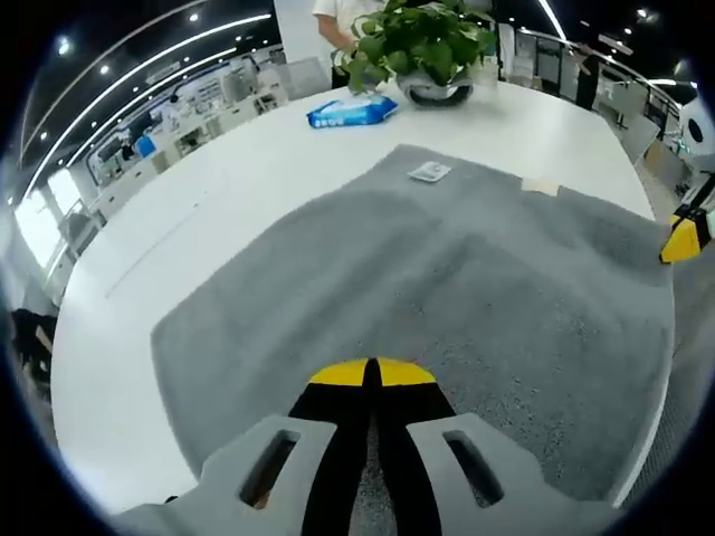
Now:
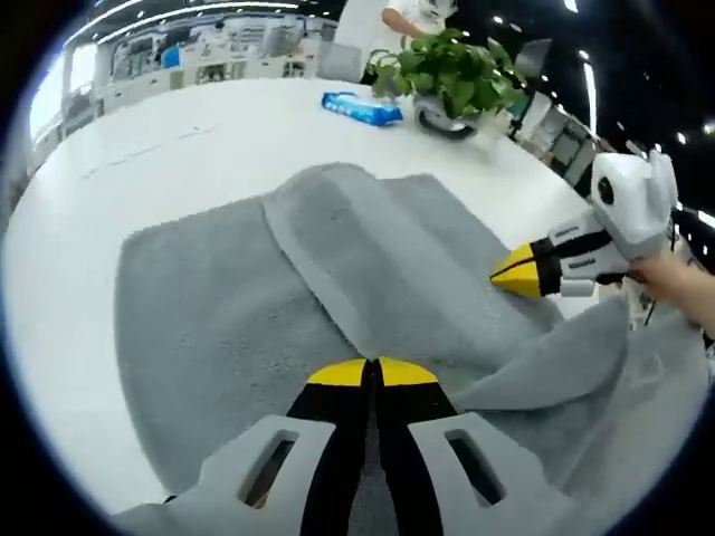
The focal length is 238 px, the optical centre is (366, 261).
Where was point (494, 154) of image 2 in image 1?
[498, 102]
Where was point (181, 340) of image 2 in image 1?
hidden
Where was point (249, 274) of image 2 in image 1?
[320, 352]
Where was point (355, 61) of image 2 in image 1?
[319, 70]
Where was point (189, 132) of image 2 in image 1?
[191, 209]
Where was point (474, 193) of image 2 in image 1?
[504, 154]
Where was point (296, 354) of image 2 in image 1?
hidden
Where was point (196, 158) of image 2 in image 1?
[209, 235]
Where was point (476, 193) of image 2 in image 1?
[505, 153]
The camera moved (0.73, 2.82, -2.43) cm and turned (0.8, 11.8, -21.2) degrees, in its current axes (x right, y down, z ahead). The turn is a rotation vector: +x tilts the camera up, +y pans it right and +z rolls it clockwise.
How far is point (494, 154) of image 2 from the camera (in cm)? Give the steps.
Same point in image 1: (498, 102)
Lens distortion: too large to triangulate
Depth by eye ≈ 58.4 cm
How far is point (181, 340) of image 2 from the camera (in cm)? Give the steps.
Same point in image 1: hidden, so can't triangulate
Depth by eye ≈ 10.2 cm
